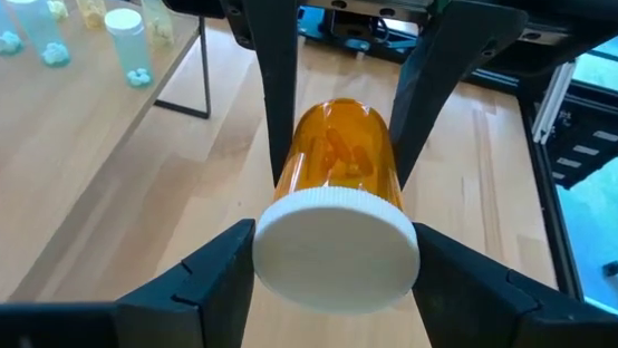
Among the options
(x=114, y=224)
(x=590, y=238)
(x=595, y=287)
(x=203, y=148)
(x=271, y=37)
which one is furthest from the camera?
(x=590, y=238)

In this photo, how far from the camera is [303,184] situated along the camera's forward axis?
10.3cm

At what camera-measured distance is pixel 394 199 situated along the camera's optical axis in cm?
10.4

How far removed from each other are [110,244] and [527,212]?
542 millimetres

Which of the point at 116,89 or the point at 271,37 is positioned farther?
the point at 116,89

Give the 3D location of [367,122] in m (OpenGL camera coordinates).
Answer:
(0.020, 0.018, -0.125)

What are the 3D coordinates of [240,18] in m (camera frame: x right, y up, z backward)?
(-0.028, 0.063, -0.146)

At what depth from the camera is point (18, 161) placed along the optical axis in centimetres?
25.9

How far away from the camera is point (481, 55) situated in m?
0.136

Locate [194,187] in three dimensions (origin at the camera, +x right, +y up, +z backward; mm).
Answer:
(-140, -17, -440)

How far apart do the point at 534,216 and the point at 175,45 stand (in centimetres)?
51.7

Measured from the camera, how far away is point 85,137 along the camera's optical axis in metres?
0.281

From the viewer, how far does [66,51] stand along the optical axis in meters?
0.317

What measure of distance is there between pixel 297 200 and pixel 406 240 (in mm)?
29

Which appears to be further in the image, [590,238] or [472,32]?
[590,238]

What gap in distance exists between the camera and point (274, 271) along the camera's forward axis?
0.098 meters

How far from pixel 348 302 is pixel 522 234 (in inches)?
19.00

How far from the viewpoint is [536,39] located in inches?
6.05

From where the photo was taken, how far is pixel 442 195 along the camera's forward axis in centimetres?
50.4

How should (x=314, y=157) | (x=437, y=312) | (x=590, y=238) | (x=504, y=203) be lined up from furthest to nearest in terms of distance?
1. (x=590, y=238)
2. (x=504, y=203)
3. (x=314, y=157)
4. (x=437, y=312)

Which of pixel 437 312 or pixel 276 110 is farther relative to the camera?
pixel 276 110

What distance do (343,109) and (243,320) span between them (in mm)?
77
